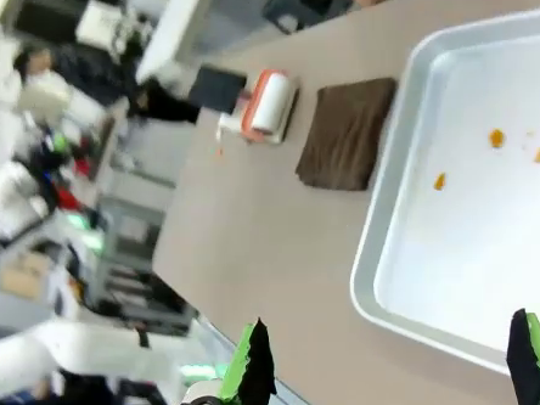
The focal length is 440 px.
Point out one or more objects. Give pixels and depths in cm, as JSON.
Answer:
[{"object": "tray", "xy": [490, 247], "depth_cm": 38.8}]

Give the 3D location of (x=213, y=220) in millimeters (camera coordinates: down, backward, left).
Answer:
(37, -902, 116)

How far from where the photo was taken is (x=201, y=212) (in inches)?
37.84

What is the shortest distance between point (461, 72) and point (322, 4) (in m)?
2.021

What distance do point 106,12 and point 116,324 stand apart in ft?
12.527

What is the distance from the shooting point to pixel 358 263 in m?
0.491

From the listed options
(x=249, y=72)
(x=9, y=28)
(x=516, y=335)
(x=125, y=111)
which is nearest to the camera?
(x=516, y=335)

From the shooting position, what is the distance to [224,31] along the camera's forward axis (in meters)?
3.594

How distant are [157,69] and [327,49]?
134.1 centimetres

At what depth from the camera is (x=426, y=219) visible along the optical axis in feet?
1.522

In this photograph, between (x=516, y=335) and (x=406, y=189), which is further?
(x=406, y=189)

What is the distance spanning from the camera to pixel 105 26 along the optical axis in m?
4.632

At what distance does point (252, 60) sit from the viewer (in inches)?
38.63

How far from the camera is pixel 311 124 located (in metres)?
0.704

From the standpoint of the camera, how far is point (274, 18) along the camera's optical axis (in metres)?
2.266

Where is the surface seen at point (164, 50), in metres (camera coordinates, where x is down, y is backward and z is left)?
(-0.682, -1.889, 0.481)

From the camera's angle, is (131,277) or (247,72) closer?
(247,72)

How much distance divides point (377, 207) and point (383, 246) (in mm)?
46
